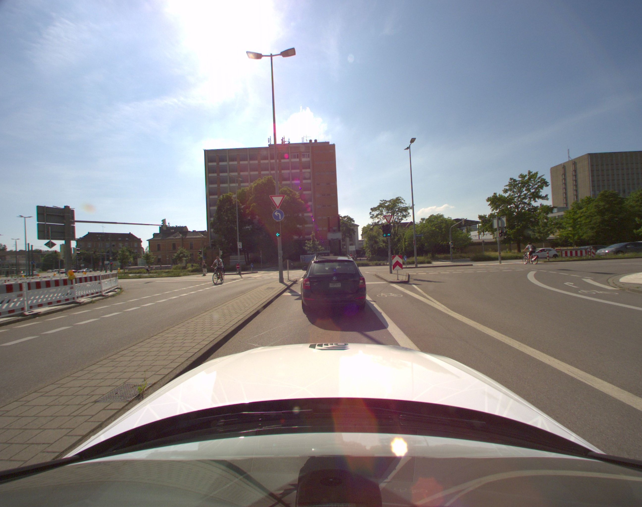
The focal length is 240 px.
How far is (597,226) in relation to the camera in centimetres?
4473

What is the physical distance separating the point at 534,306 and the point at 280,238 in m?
48.0

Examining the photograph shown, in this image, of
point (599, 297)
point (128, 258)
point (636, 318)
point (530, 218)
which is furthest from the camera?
point (128, 258)

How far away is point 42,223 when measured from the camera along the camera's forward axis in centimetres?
1700

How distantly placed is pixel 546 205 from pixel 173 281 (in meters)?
54.6

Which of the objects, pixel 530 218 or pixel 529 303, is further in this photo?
pixel 530 218

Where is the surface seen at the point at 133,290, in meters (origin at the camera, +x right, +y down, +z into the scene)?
(-11.99, 2.37, 15.00)

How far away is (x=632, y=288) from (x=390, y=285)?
7.90 m

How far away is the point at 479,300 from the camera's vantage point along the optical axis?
7341 mm

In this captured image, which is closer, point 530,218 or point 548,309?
point 548,309

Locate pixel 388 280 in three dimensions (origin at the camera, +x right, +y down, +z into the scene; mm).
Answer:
(3246, 1459, 12437)

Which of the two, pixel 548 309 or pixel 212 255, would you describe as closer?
pixel 548 309

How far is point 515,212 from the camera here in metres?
45.1

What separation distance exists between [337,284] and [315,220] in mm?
73739

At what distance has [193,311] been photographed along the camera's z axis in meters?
6.91

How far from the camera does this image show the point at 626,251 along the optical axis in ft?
77.5

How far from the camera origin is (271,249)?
164ft

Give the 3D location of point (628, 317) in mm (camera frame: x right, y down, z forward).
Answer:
(6548, 1392, 5188)

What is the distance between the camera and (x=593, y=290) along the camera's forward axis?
27.4 feet

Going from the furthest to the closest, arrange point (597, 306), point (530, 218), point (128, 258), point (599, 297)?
point (128, 258) > point (530, 218) > point (599, 297) > point (597, 306)

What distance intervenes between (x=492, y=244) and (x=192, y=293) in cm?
6154

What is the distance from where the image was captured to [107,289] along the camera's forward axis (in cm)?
1288

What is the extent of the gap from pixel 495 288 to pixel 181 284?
59.4ft
